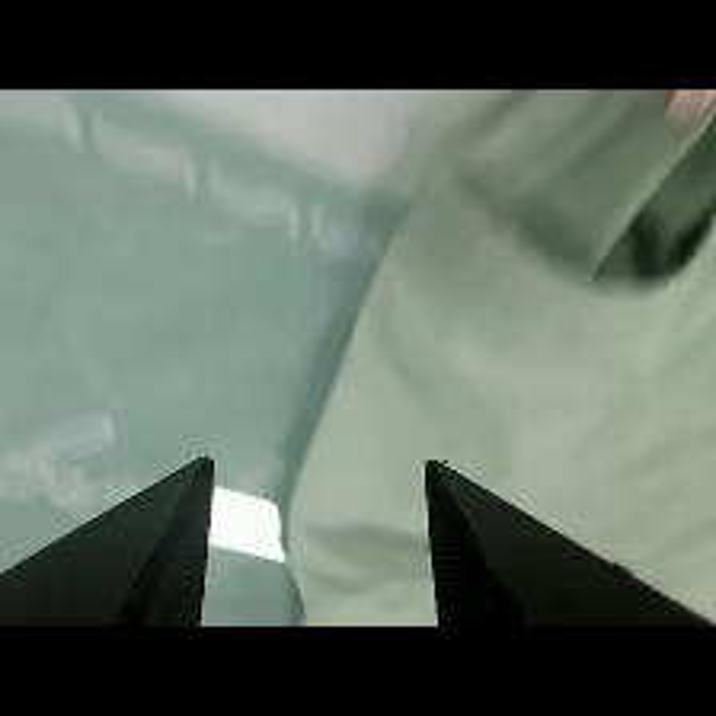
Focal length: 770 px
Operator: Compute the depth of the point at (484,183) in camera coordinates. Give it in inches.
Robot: It's 9.9 inches away.
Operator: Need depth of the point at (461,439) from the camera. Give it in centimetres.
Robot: 29.9 centimetres or so.
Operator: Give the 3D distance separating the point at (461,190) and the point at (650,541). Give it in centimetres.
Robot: About 21.8 centimetres.
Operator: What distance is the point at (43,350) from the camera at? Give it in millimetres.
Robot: It's roughly 231 millimetres from the lens.
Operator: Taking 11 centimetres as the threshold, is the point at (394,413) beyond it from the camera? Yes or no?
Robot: Yes
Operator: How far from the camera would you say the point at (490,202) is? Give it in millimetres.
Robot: The point at (490,202) sits about 255 millimetres away.
